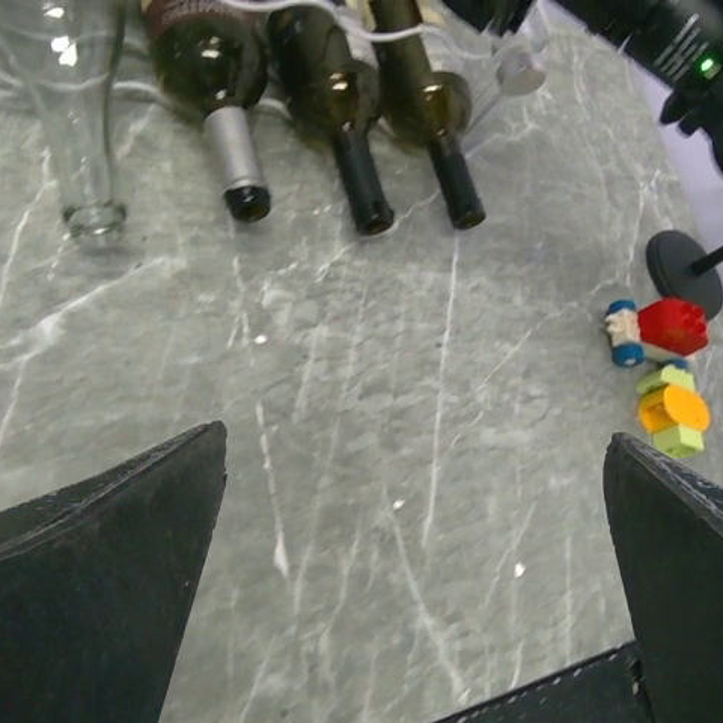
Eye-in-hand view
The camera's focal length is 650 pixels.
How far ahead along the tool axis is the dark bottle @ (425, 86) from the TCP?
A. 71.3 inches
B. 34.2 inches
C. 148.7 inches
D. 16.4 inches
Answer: D. 16.4 inches
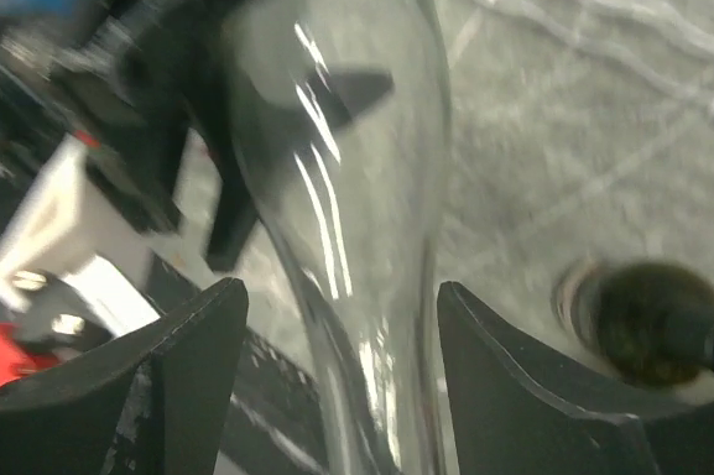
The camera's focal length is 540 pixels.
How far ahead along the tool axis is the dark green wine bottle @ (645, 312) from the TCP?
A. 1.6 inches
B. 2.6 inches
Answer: B. 2.6 inches
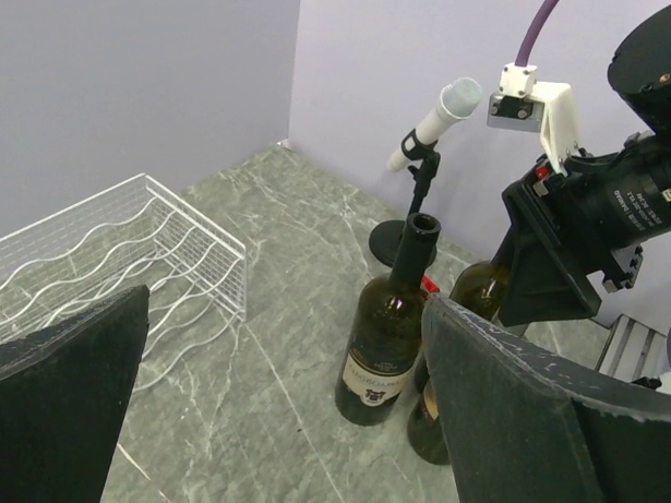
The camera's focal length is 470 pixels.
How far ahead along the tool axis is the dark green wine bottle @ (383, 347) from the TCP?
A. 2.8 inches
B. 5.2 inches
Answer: B. 5.2 inches
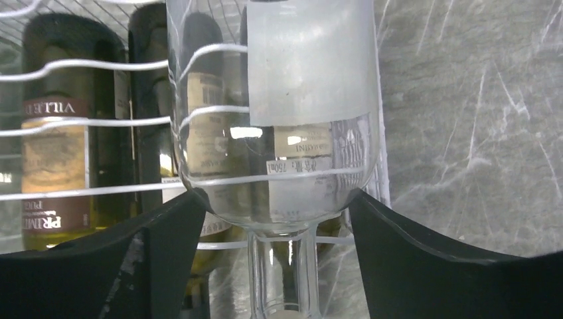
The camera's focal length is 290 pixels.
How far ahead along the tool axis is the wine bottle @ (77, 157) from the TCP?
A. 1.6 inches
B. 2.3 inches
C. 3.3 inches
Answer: B. 2.3 inches
